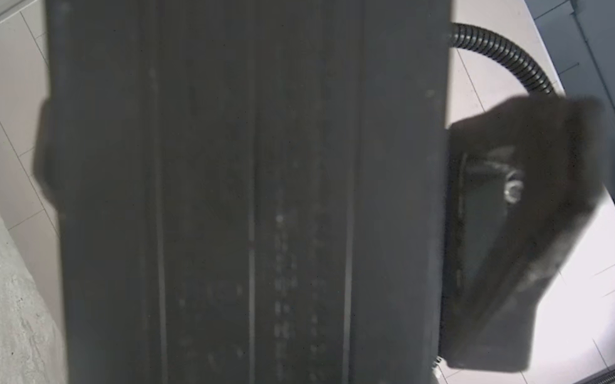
Question: How far does the spot at pixel (610, 244) lie from the point of view of this shot (inches)? Format: JSON
Answer: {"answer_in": 33.4}

Question: What's farther from the viewpoint: the spot at pixel (9, 202) or the spot at pixel (121, 65)? Format: JSON
Answer: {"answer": "spot at pixel (9, 202)"}

Question: Out of the spot at pixel (375, 38) and the spot at pixel (29, 287), which is closer in? Format: JSON
Answer: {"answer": "spot at pixel (375, 38)"}

Question: Work out how far the spot at pixel (42, 336) is from the camera's viewpoint. Report lengths in inches. Format: JSON
Answer: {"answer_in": 22.3}

Question: depth from camera for the spot at pixel (110, 103)
Report lengths in inches. Format: JSON
Answer: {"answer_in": 2.3}

